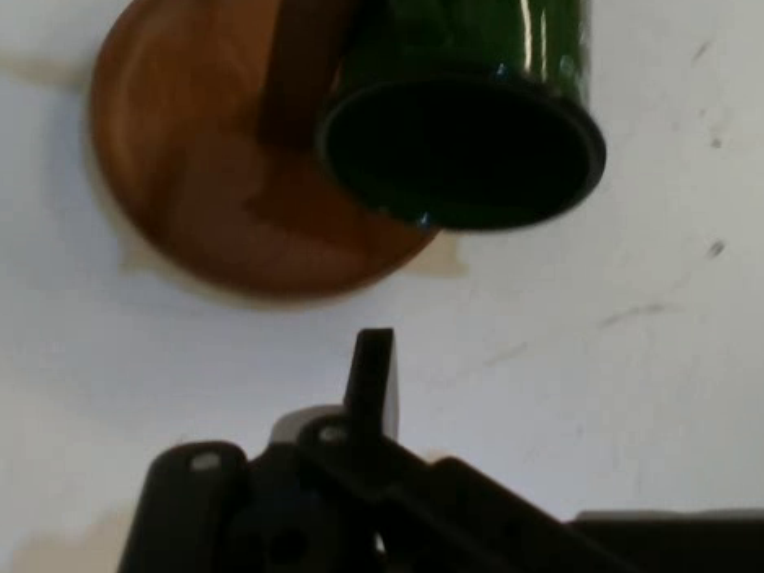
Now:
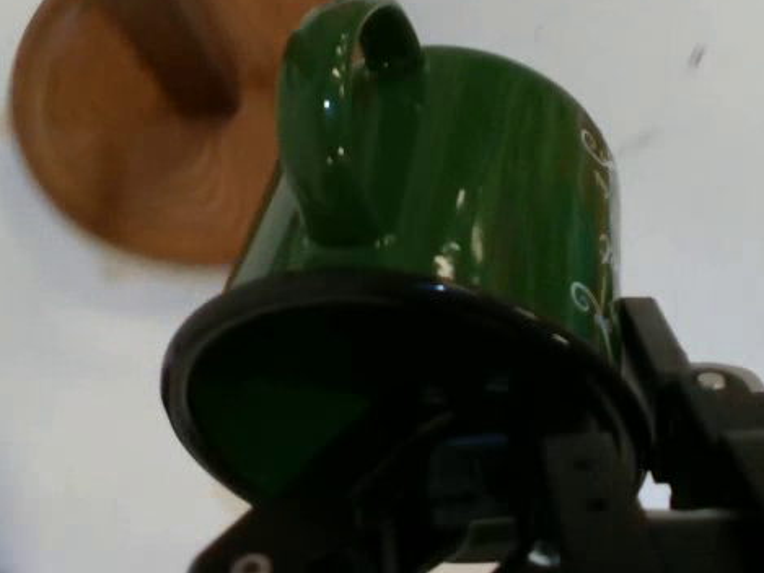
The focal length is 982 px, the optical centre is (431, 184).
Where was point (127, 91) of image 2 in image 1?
[207, 97]
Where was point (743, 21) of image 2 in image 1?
out of view
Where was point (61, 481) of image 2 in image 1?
[23, 453]
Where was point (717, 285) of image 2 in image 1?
[688, 456]
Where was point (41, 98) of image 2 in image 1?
[125, 74]
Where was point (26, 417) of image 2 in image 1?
[7, 378]
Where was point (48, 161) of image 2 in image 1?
[112, 137]
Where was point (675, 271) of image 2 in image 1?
[655, 431]
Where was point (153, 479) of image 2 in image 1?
[118, 479]
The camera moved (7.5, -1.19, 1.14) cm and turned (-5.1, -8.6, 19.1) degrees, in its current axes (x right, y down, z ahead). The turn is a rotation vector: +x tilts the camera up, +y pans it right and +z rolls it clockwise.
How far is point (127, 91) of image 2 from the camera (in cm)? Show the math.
Same point in image 1: (207, 97)
Lens distortion: small
Corrected for the turn = (207, 97) rotated by (5.1, 8.6, -19.1) degrees = (324, 66)
Disparity in x = 324 − 127 = 197 px
Pixels from centre = 324 − 431 = -107 px
Depth = (focal length × move right − pixels from centre × move ahead) / disparity = (982 × 7.5 − (-107) × 1.14) / 197 = (7365 − (-121.98)) / 197 = 7486.98 / 197 = 38.0 cm
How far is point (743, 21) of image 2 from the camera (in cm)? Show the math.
Same point in image 1: out of view, so can't triangulate
Estimated depth ≈ 38.9 cm
